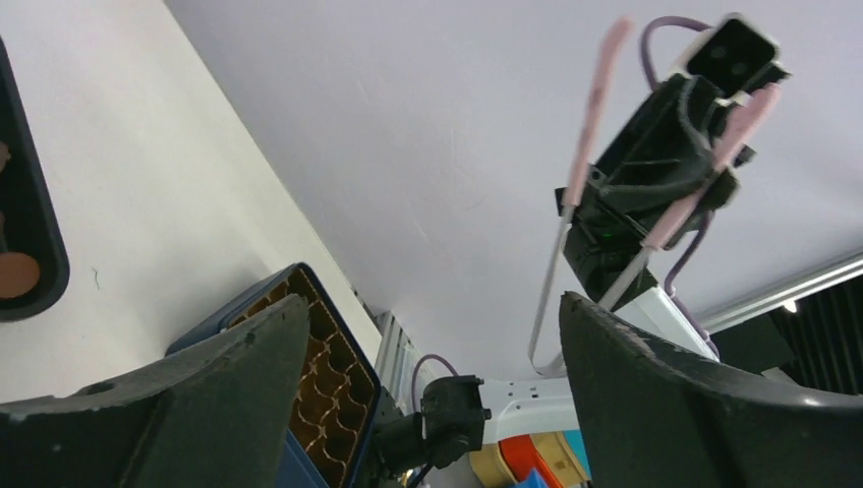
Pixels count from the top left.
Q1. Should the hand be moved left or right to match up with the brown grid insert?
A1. Left, I think.

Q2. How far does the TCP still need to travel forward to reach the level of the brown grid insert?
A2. The brown grid insert: 102 millimetres.

